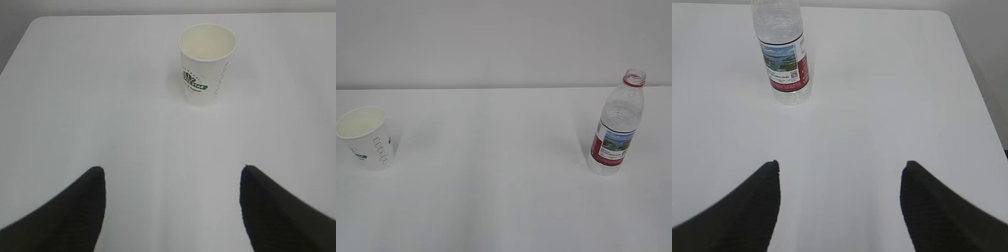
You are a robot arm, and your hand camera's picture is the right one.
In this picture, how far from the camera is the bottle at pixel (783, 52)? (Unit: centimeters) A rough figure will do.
34 cm.
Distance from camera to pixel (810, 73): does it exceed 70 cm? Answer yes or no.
No.
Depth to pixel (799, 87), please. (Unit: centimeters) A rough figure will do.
40 cm.
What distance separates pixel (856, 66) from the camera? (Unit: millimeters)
494 mm.
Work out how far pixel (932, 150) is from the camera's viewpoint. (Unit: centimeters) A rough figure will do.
38 cm.
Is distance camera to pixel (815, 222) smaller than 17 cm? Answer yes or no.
No.
